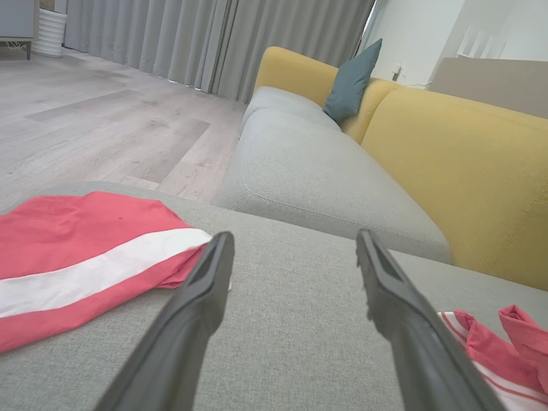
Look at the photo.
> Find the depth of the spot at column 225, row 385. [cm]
approx. 22.4 cm
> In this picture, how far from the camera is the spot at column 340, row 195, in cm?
approx. 72.5 cm
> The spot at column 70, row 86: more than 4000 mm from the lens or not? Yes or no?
no
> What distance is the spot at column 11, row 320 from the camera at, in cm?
approx. 21.6 cm
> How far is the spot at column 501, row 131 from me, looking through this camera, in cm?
approx. 76.0 cm
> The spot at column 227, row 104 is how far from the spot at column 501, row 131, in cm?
approx. 290.4 cm
